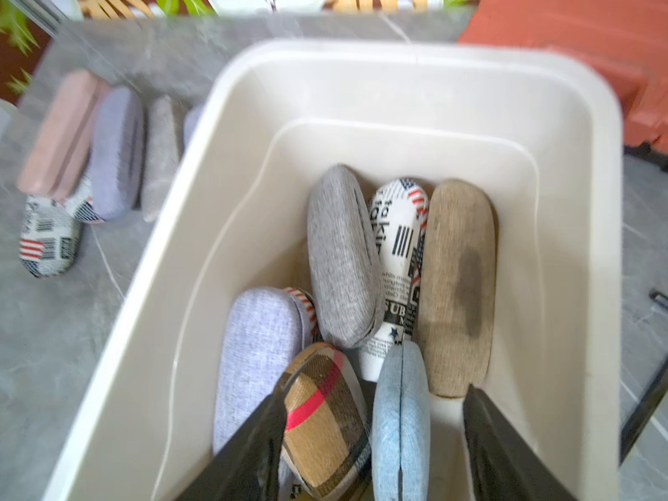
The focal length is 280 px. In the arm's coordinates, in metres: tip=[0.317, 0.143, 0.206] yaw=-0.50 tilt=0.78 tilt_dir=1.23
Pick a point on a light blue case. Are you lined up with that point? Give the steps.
Light blue case: at (400, 425)
Where the gripper would land if lowered straight down: (385, 384)
Error right in the picture ≈ 0.008 m
Error up in the picture ≈ -0.019 m
Picture right, in the arm's axes = (cos(yaw), sin(yaw)) = (cos(-0.50), sin(-0.50)) = (0.878, -0.479)
Picture up, in the arm's axes = (-sin(yaw), cos(yaw)) = (0.479, 0.878)
Move = error right · picture right + error up · picture up = 0.008 · (0.878, -0.479) + (-0.019) · (0.479, 0.878) = (-0.002, -0.021) m
Goal = tip + move = (0.317, 0.143) + (-0.002, -0.021) = (0.315, 0.122) m
Length of the move = √((-0.002)² + (-0.021)²) = 0.021 m
Lined up (within 0.02 m)? 0.021 ≥ 0.02, so no
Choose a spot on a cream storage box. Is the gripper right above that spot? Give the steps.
Cream storage box: at (574, 181)
Where the gripper would land if lowered straight down: (385, 384)
Error right in the picture ≈ 0.101 m
Error up in the picture ≈ 0.095 m
Picture right, in the arm's axes = (cos(yaw), sin(yaw)) = (cos(-0.50), sin(-0.50)) = (0.878, -0.479)
Picture up, in the arm's axes = (-sin(yaw), cos(yaw)) = (0.479, 0.878)
Move = error right · picture right + error up · picture up = 0.101 · (0.878, -0.479) + 0.095 · (0.479, 0.878) = (0.134, 0.035) m
Goal = tip + move = (0.317, 0.143) + (0.134, 0.035) = (0.451, 0.178) m
Length of the move = √(0.134² + 0.035²) = 0.138 m
Lined up (within 0.02 m)? 0.138 ≥ 0.02, so no
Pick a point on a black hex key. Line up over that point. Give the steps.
Black hex key: at (664, 369)
Where the gripper would land if lowered straight down: (385, 384)
Error right in the picture ≈ 0.235 m
Error up in the picture ≈ 0.003 m
Picture right, in the arm's axes = (cos(yaw), sin(yaw)) = (cos(-0.50), sin(-0.50)) = (0.878, -0.479)
Picture up, in the arm's axes = (-sin(yaw), cos(yaw)) = (0.479, 0.878)
Move = error right · picture right + error up · picture up = 0.235 · (0.878, -0.479) + 0.003 · (0.479, 0.878) = (0.208, -0.110) m
Goal = tip + move = (0.317, 0.143) + (0.208, -0.110) = (0.525, 0.033) m
Length of the move = √(0.208² + (-0.110)²) = 0.235 m
Lined up to begin with (within 0.02 m)? 0.235 ≥ 0.02, so no
